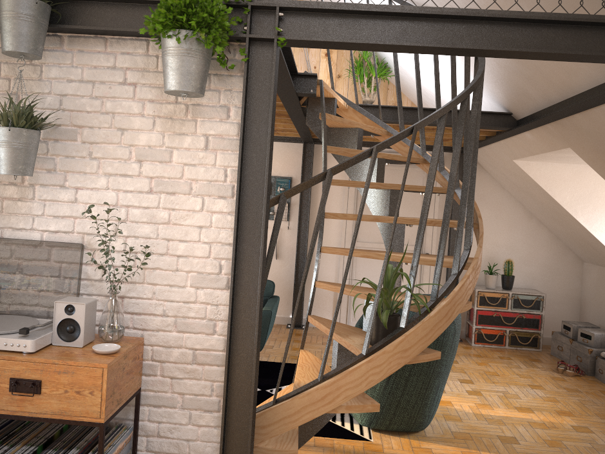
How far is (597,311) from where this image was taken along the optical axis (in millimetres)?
6754

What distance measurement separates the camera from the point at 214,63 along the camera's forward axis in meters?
2.61

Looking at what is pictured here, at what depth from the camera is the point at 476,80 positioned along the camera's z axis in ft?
10.6

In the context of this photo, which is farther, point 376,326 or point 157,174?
point 376,326

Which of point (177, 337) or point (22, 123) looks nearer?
point (22, 123)

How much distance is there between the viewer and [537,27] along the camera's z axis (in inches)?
97.7

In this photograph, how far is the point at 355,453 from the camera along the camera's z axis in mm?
3814

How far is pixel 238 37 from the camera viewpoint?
98.6 inches

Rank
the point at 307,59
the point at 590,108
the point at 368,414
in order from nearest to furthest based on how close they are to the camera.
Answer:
the point at 590,108 < the point at 368,414 < the point at 307,59

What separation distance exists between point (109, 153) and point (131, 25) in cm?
60

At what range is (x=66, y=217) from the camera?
2.68 metres

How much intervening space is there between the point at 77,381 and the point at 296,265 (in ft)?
16.8

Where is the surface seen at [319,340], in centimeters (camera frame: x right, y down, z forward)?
(20, 133, 670)

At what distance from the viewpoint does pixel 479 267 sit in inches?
133

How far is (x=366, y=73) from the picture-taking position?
653cm

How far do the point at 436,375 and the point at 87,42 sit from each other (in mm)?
3088

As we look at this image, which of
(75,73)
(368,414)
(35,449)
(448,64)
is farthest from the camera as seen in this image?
(448,64)

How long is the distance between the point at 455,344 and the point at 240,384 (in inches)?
80.3

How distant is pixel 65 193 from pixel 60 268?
1.16 ft

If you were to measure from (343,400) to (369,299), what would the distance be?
2.40ft

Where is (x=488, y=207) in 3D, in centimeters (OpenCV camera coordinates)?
(235, -25, 723)

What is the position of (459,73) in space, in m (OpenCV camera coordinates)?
(1.39, -1.37, 5.03)

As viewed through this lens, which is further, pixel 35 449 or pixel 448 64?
pixel 448 64
